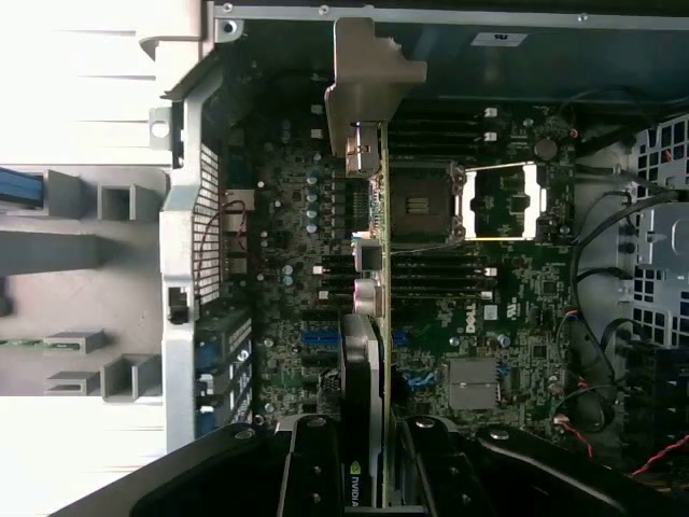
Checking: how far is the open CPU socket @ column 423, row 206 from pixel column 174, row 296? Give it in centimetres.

22.8 centimetres

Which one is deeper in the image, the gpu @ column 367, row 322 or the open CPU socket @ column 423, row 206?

the open CPU socket

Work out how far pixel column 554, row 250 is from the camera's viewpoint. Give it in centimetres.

37.9 centimetres

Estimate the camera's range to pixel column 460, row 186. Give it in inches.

14.6 inches

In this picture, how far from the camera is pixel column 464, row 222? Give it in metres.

0.365 metres

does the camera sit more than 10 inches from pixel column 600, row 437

yes

